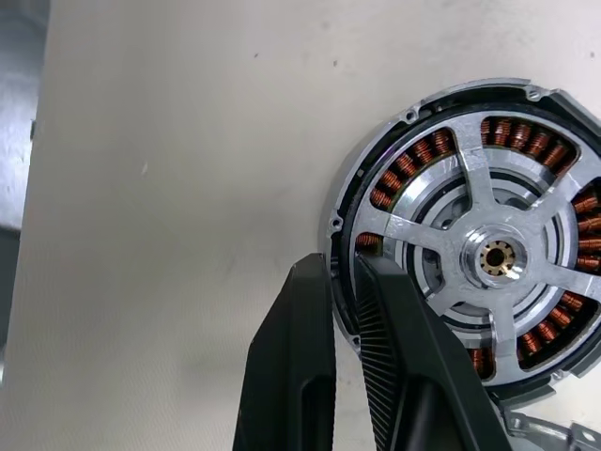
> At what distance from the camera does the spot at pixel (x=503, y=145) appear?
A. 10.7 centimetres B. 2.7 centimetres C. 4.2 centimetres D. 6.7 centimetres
A.
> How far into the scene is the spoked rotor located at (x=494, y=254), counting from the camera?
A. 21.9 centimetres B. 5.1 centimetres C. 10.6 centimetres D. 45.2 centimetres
C.
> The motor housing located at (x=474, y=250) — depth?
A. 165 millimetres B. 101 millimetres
B.
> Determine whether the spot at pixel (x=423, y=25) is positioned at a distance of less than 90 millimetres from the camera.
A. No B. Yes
A.
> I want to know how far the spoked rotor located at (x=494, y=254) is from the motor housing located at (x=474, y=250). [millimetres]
9 millimetres
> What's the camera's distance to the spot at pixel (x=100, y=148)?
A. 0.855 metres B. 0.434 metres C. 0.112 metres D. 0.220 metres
C.
